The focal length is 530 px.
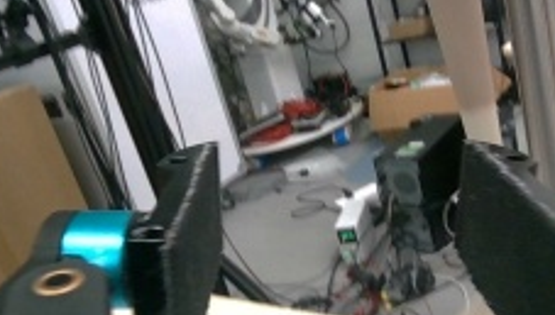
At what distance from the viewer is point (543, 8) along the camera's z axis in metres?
0.17

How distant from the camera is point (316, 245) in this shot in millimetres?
2008

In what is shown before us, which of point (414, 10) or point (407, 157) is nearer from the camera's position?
point (407, 157)

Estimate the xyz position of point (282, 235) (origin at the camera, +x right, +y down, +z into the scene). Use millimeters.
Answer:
(21, 318, 2161)

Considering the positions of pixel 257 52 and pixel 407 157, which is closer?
pixel 407 157

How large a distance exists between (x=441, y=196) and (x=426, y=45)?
5.442 ft

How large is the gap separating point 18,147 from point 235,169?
1.11 meters

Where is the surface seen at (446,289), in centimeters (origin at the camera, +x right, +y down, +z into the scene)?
(50.1, 39.2, 156.4)

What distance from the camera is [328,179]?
2.54 m

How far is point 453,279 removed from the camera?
5.222 feet

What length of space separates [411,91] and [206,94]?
3.223 ft

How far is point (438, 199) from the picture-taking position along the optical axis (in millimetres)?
1695

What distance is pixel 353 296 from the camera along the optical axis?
1.66m

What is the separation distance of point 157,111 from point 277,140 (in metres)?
1.44

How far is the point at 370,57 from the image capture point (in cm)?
332.9

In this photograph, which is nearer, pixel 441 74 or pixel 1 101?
pixel 1 101

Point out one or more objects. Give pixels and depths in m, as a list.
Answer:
- pole (531, 18): 0.175 m

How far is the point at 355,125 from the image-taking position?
3090mm
